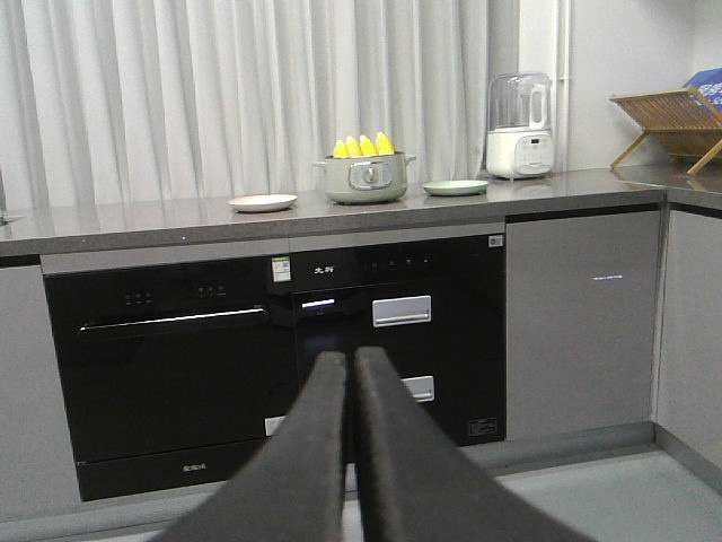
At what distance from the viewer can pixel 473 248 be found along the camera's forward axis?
1.508 metres

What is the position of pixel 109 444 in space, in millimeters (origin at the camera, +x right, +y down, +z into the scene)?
(-613, 508, 1459)

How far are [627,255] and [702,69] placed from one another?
1.034m

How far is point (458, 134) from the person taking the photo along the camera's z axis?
204.8 centimetres

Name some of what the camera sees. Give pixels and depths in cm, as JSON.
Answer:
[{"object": "pale green plate", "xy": [454, 188], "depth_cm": 164.1}, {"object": "cream plate", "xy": [262, 203], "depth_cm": 154.3}, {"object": "grey-green pot", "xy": [367, 176], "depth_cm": 150.8}]

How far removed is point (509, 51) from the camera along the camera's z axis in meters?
2.078

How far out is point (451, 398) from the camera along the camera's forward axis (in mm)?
1597

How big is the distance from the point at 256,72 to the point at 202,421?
3.770ft

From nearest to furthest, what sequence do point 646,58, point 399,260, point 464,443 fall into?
point 399,260
point 464,443
point 646,58

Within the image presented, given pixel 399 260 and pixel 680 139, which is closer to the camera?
pixel 399 260

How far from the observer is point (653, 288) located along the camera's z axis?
63.68 inches

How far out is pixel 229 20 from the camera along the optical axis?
1.869 meters

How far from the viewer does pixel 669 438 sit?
169.3 cm

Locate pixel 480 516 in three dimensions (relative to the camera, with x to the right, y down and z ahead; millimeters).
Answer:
(14, 30, 62)

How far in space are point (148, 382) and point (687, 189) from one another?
1.486 m

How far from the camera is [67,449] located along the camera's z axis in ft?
4.736

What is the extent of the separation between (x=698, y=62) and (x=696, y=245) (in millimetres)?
1037

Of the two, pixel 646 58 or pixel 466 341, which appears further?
pixel 646 58
